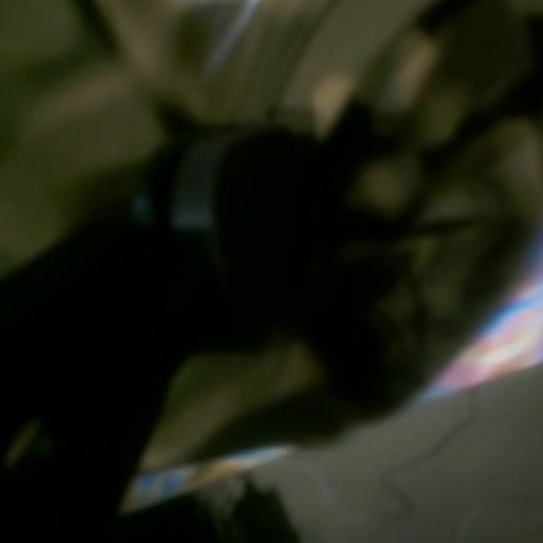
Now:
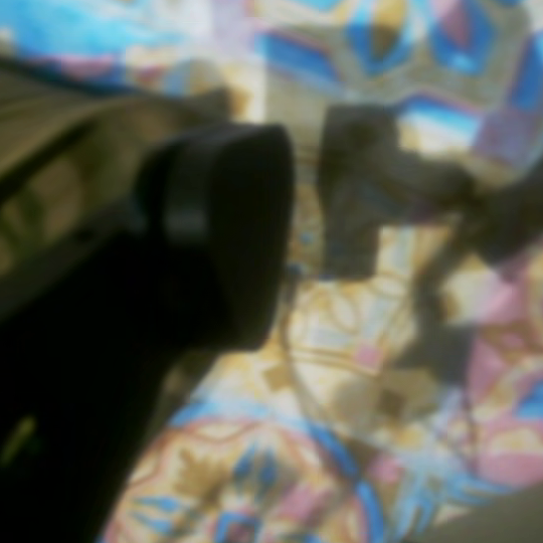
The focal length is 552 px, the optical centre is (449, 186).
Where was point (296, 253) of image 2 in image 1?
hidden
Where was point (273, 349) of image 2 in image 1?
hidden
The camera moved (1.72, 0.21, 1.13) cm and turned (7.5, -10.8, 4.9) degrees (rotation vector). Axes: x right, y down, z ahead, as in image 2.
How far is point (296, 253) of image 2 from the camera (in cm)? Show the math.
Same point in image 1: hidden, so can't triangulate
Depth by eye ~ 14.5 cm
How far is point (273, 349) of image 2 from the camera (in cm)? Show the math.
Same point in image 1: hidden, so can't triangulate
Depth by eye ~ 15.0 cm
